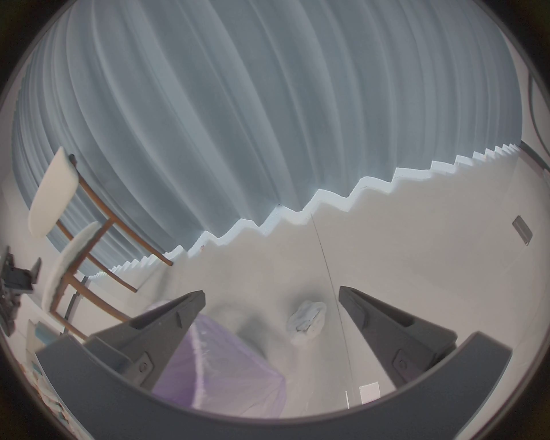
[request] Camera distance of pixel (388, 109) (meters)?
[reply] 0.325m
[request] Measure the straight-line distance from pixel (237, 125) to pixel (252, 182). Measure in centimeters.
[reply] 19.2cm
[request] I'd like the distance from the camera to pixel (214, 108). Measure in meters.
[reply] 0.339m
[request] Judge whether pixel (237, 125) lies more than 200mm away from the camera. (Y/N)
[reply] Y
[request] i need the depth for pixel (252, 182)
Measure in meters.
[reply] 0.494m
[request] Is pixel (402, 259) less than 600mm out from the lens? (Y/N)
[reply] Y
